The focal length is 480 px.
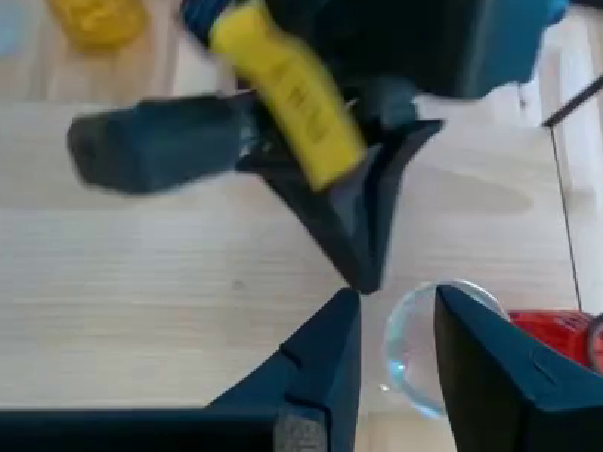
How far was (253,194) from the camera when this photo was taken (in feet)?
1.043

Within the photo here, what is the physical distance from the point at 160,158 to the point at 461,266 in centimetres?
24.4

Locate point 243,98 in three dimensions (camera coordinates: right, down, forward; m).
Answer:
(-0.016, -0.036, 0.139)

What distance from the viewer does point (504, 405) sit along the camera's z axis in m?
0.065

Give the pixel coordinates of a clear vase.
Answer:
[421, 346]

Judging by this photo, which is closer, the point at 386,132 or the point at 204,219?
the point at 386,132

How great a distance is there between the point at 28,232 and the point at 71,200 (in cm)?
3.0

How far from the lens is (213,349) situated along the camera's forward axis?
0.291 m

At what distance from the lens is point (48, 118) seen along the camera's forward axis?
32.1cm

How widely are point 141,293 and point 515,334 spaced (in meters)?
0.256

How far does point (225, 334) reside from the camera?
29.3cm

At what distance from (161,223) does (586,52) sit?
1.343 feet

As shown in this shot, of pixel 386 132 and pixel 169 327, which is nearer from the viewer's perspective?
pixel 386 132

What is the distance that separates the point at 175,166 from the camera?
127 mm

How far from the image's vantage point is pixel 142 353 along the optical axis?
0.288 m

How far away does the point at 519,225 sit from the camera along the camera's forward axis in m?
0.327

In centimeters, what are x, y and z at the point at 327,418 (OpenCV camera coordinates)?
(0.3, 2.3, 5.7)

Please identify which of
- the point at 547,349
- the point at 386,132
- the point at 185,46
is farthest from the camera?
the point at 185,46
